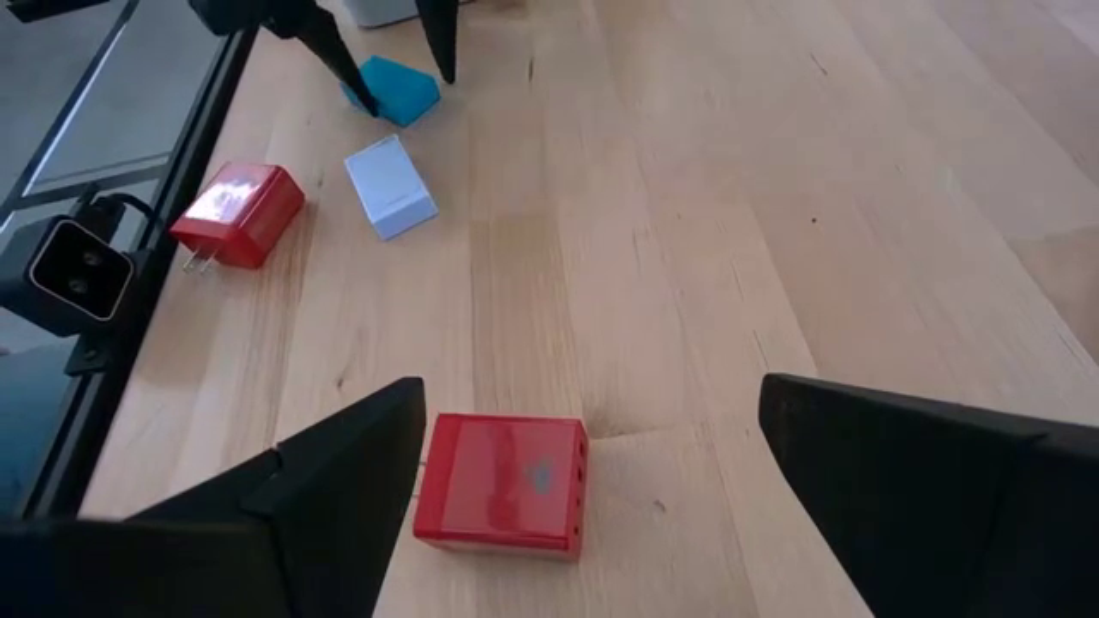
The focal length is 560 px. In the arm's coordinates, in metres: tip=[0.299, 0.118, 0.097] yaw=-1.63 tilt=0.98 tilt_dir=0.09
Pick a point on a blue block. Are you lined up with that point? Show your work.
Blue block: at (402, 86)
Where the gripper would land if lowered vertically: (646, 532)
Offset right in the picture ≈ -0.127 m
Offset up in the picture ≈ 0.272 m
Picture right, in the arm's axes = (cos(yaw), sin(yaw)) = (cos(-1.63), sin(-1.63)) = (-0.059, -0.998)
Picture up, in the arm's axes = (-sin(yaw), cos(yaw)) = (0.998, -0.059)
Move = offset right * picture right + offset up * picture up = -0.127 * (-0.059, -0.998) + 0.272 * (0.998, -0.059) = (0.279, 0.111) m
Goal = tip + move = (0.299, 0.118) + (0.279, 0.111) = (0.578, 0.229) m
Distance to move = sqrt(0.279^2 + 0.111^2) = 0.300 m
Lined up (within 0.02 m)? 0.300 >= 0.02, so no
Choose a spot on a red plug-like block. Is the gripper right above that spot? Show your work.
Red plug-like block: at (505, 472)
Where the gripper would land if lowered vertically: (646, 532)
Offset right in the picture ≈ -0.044 m
Offset up in the picture ≈ 0.015 m
Picture right, in the arm's axes = (cos(yaw), sin(yaw)) = (cos(-1.63), sin(-1.63)) = (-0.059, -0.998)
Picture up, in the arm's axes = (-sin(yaw), cos(yaw)) = (0.998, -0.059)
Move = offset right * picture right + offset up * picture up = -0.044 * (-0.059, -0.998) + 0.015 * (0.998, -0.059) = (0.018, 0.043) m
Goal = tip + move = (0.299, 0.118) + (0.018, 0.043) = (0.317, 0.161) m
Distance to move = sqrt(0.018^2 + 0.043^2) = 0.047 m
Lined up (within 0.02 m)? 0.047 >= 0.02, so no
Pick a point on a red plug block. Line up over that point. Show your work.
Red plug block: at (230, 225)
Where the gripper would land if lowered vertically: (646, 532)
Offset right in the picture ≈ -0.203 m
Offset up in the picture ≈ 0.155 m
Picture right, in the arm's axes = (cos(yaw), sin(yaw)) = (cos(-1.63), sin(-1.63)) = (-0.059, -0.998)
Picture up, in the arm's axes = (-sin(yaw), cos(yaw)) = (0.998, -0.059)
Move = offset right * picture right + offset up * picture up = -0.203 * (-0.059, -0.998) + 0.155 * (0.998, -0.059) = (0.167, 0.193) m
Goal = tip + move = (0.299, 0.118) + (0.167, 0.193) = (0.466, 0.311) m
Distance to move = sqrt(0.167^2 + 0.193^2) = 0.255 m
Lined up before the move (within 0.02 m)? 0.255 >= 0.02, so no
